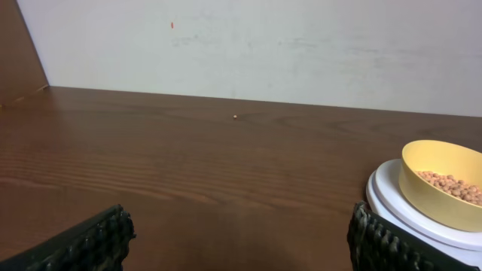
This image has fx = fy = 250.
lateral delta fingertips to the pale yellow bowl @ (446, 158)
0.262 meters right.
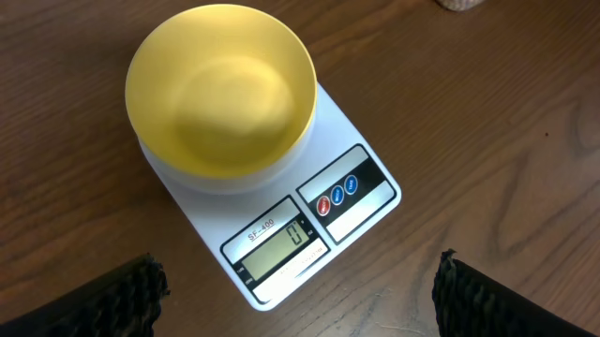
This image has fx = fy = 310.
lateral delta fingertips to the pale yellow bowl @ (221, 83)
0.062 meters left.
